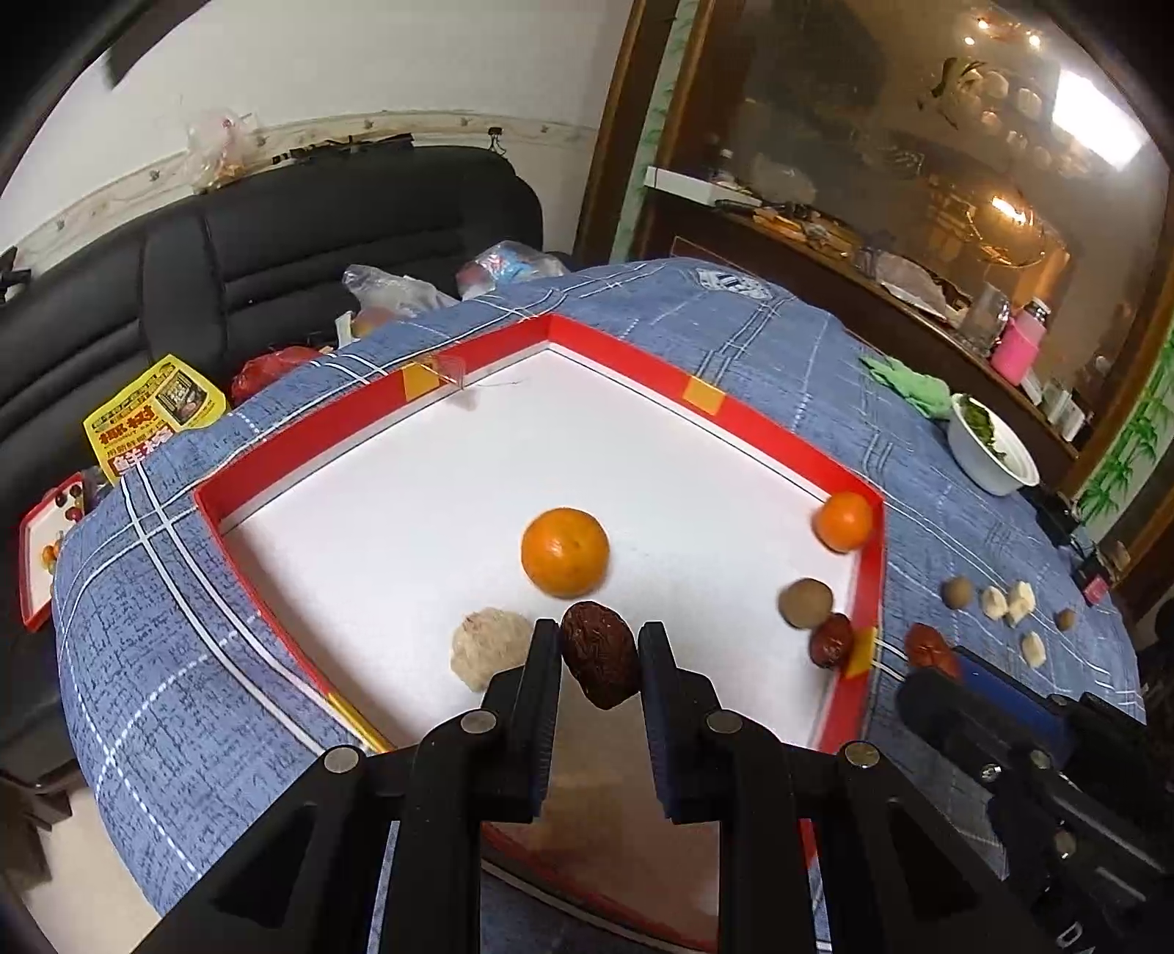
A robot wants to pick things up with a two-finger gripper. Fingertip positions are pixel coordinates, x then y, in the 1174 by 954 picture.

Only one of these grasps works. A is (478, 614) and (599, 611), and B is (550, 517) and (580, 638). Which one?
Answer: B

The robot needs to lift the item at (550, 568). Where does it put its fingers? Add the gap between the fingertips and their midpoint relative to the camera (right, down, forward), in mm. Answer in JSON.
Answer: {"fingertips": [[493, 553], [625, 591]], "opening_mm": 54, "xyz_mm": [-12, 20, 175]}

